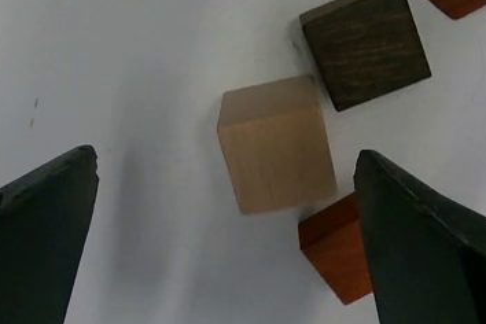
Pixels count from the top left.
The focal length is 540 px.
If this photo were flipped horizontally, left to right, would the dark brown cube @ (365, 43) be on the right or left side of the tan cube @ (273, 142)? left
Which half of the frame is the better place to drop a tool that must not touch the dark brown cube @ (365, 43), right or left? left
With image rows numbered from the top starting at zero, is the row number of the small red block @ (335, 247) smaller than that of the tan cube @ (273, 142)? no
